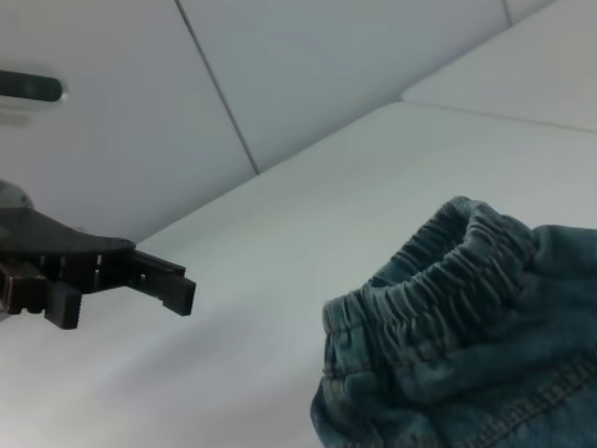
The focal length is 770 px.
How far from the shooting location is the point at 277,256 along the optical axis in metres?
0.717

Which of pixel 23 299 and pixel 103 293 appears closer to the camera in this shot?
pixel 23 299

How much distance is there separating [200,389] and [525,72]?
0.524m

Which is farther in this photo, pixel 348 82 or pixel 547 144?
pixel 348 82

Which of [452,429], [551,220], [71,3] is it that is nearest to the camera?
[452,429]

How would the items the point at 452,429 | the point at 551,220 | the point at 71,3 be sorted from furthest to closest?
the point at 71,3 → the point at 551,220 → the point at 452,429

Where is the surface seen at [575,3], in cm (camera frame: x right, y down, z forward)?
(35.2, -28.2, 100.8)

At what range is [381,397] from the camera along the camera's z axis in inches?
16.81

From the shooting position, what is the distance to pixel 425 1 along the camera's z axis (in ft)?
3.187

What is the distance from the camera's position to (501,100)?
2.709 feet

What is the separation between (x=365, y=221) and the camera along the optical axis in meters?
0.707

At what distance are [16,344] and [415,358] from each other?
1.651 feet

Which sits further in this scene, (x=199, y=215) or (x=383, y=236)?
(x=199, y=215)

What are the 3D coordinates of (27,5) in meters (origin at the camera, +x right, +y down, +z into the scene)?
(-0.273, -0.220, 0.779)

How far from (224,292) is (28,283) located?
0.296 meters

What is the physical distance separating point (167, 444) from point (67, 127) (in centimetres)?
42.6

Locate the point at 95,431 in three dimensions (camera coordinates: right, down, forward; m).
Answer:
(-0.151, 0.155, 0.581)

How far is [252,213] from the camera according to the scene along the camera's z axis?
0.834 meters

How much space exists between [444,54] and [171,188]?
15.46 inches

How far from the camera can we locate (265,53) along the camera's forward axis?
904 mm

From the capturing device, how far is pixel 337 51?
37.11 inches

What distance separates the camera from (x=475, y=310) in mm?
420

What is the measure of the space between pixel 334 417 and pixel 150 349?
27.1 centimetres
